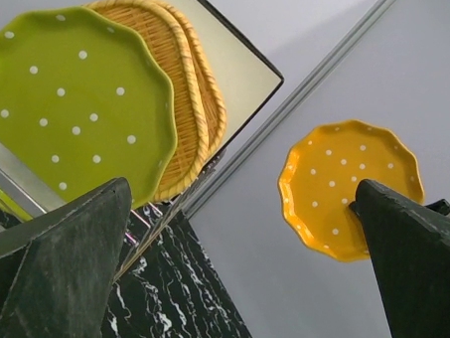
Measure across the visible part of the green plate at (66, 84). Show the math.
Physical span ≈ 18.3 cm
Edge pixels: (5, 28), (161, 173)
Span in the image = sqrt((161 - 5)^2 + (173 - 28)^2) = 213 px
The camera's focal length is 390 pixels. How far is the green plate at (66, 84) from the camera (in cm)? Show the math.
Depth = focal length * physical span / span in the image = 390 * 18.3 / 213 = 33.5 cm
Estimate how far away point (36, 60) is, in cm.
34.1
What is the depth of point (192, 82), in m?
0.37
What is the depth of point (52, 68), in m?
0.34
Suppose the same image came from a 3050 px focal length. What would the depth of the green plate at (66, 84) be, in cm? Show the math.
Depth = focal length * physical span / span in the image = 3050 * 18.3 / 213 = 262.0 cm
